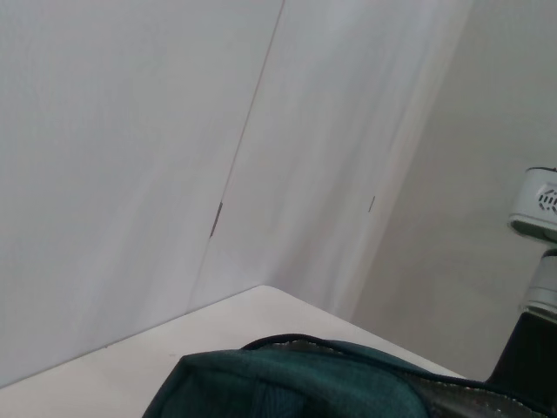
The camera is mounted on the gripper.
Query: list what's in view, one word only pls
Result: Fabric
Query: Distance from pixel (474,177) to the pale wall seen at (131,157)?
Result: Roughly 1.24 meters
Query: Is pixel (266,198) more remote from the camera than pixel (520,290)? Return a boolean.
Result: False
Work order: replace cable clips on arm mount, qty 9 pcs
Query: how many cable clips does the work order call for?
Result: 9 pcs
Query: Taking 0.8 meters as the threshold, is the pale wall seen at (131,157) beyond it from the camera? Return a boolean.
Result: False
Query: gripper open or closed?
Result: Can't tell, jaws aren't visible
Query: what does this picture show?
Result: A dark teal fabric item with black trim sits in front of a white surface and pale panels, with a grey and black device at the right edge.
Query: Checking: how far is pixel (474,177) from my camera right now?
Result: Roughly 1.47 meters
